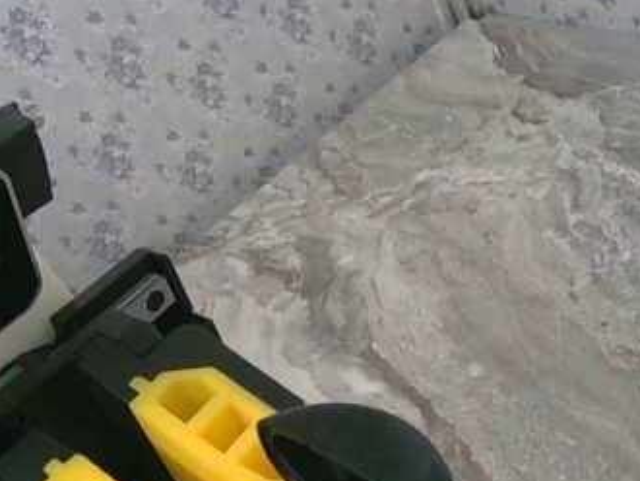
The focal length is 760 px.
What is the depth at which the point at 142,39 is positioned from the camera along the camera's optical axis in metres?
0.717

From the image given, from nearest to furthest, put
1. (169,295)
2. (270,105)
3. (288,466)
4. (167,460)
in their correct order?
(288,466), (167,460), (169,295), (270,105)

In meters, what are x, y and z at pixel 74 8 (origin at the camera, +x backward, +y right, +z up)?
(-0.677, -0.210, 0.197)

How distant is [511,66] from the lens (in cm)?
73.4

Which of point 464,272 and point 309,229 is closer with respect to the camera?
point 464,272

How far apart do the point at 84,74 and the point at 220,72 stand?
0.133 meters

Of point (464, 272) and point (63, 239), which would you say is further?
point (63, 239)

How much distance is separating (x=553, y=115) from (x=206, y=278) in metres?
0.334

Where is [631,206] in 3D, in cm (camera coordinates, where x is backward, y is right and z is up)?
(-52.6, 21.7, 2.3)

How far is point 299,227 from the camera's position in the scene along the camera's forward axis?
2.258ft

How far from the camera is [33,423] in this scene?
0.169 metres

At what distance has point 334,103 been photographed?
850mm

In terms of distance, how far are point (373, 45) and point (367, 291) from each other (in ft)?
1.218

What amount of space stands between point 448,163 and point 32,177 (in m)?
0.514

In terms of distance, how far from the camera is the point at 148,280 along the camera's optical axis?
0.197 meters

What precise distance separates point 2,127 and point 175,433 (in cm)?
8.0

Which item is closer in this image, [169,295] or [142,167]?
[169,295]

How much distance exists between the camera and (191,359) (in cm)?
17.2

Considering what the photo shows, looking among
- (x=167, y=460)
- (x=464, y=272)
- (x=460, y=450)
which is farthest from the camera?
(x=464, y=272)

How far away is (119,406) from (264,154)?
26.35 inches

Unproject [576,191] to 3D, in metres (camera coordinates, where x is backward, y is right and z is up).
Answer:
(-0.564, 0.191, 0.036)

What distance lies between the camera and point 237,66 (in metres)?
0.777

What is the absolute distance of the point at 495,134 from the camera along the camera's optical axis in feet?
2.170
